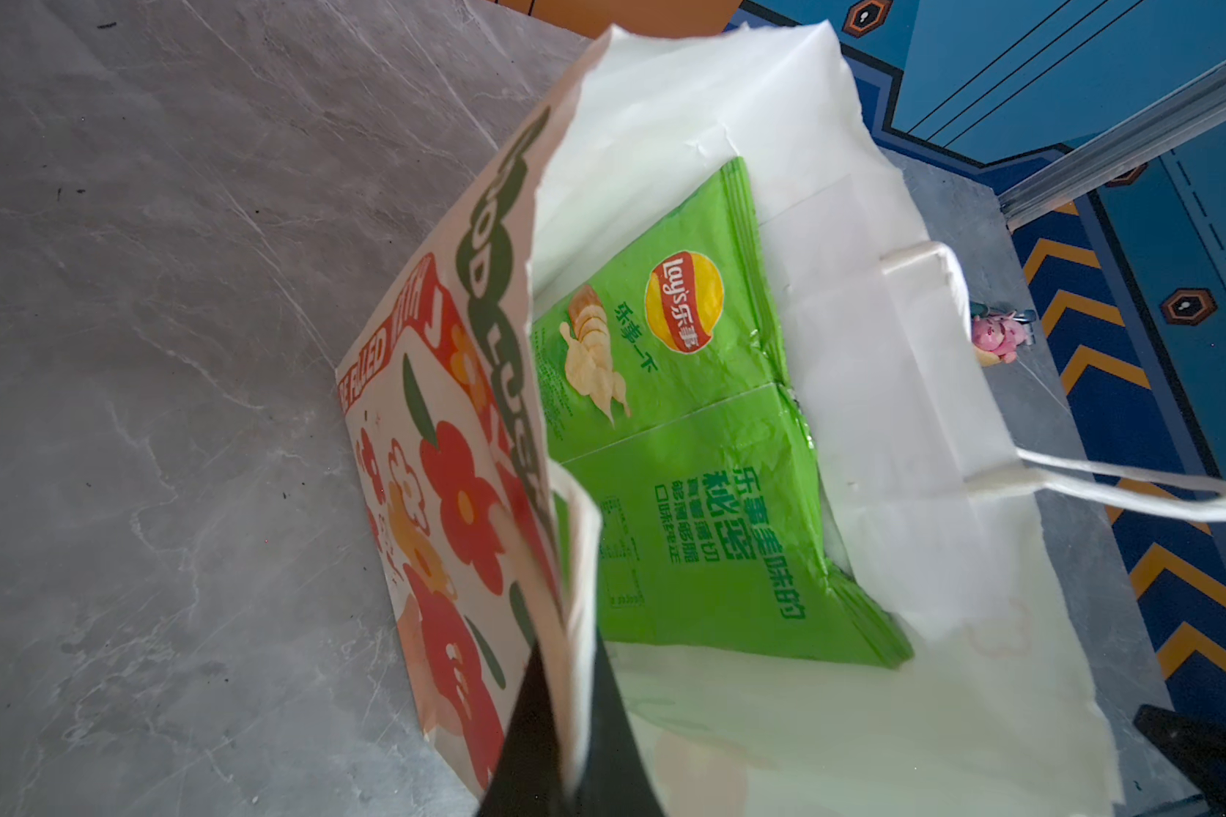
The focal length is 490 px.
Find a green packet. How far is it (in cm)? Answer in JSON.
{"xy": [676, 424], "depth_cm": 19.8}
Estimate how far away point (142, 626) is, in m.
0.258
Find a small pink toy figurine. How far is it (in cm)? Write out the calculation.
Position in the image: (999, 333)
Opposite edges: (993, 312), (1008, 363)
Apparent size = √((1008 − 993)² + (363 − 312)²) = 53 px
Real size ≈ 5.8 cm
Distance = focal length × real size / apparent size = 490 × 5.8 / 53 = 53.6 cm
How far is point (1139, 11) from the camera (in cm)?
52.6
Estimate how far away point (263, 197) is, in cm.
34.8
